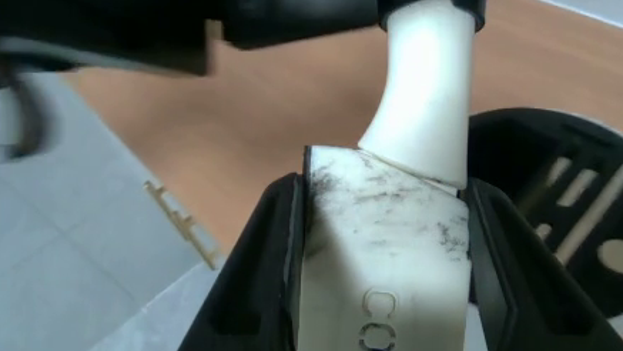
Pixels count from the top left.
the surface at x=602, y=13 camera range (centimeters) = 64.8
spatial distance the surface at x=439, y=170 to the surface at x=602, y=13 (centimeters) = 68.9
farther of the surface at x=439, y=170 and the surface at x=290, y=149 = surface at x=290, y=149
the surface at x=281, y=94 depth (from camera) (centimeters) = 70.6
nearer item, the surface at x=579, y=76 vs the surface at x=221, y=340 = surface at x=221, y=340
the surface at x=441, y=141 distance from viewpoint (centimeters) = 12.2
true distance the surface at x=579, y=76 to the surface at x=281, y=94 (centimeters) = 41.2
